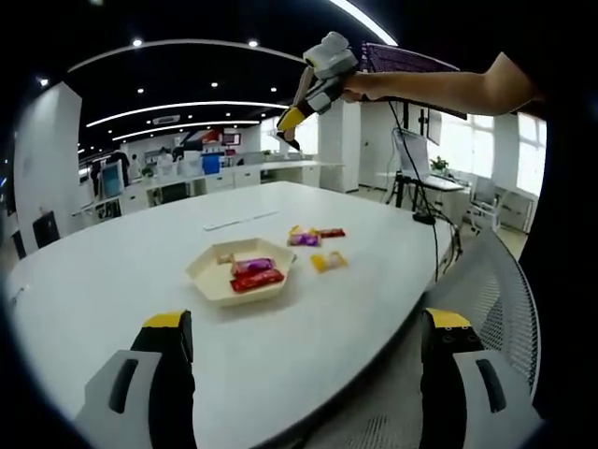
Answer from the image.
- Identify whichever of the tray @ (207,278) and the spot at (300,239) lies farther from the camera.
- the spot at (300,239)
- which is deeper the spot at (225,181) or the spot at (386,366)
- the spot at (225,181)
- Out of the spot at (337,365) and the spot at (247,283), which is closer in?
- the spot at (337,365)
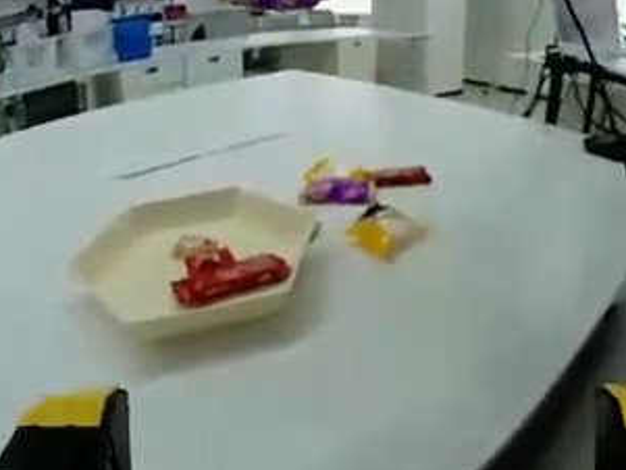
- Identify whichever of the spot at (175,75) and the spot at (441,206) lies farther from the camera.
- the spot at (175,75)
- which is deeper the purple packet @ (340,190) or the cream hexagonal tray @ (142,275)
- the purple packet
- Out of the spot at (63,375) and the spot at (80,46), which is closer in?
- the spot at (63,375)
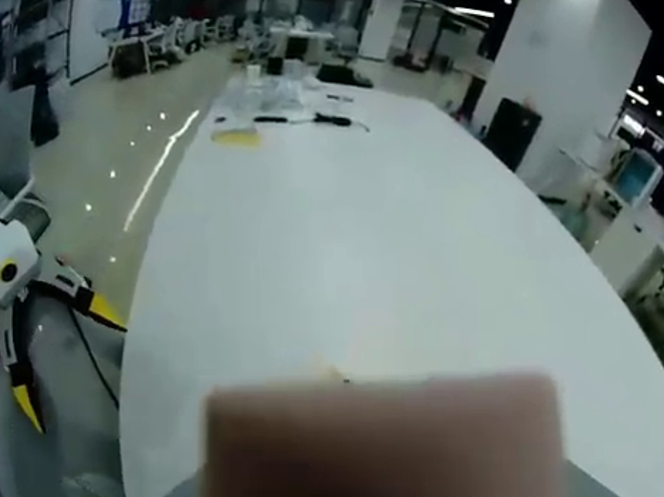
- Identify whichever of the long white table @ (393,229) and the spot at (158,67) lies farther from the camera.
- the spot at (158,67)
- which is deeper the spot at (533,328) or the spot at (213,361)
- the spot at (533,328)
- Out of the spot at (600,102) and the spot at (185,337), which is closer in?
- the spot at (185,337)
